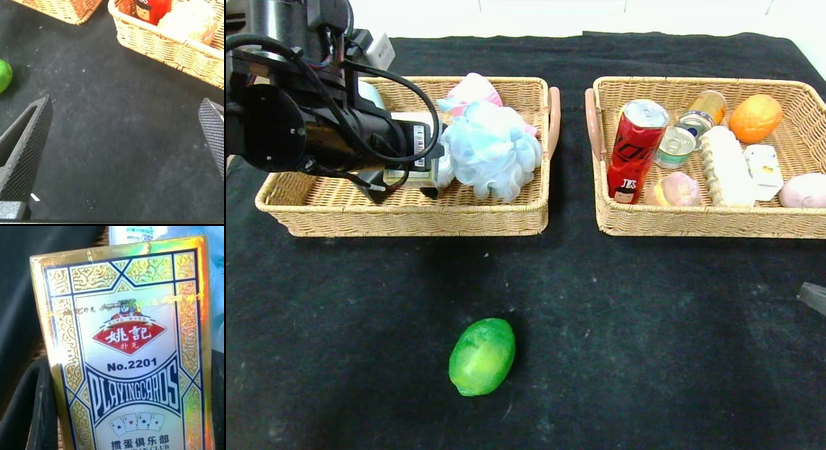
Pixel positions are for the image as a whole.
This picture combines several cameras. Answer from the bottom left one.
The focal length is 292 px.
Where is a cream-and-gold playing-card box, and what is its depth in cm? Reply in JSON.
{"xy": [125, 364], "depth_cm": 10.0}
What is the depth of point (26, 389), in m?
0.099
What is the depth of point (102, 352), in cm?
9.9
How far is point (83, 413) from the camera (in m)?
0.105
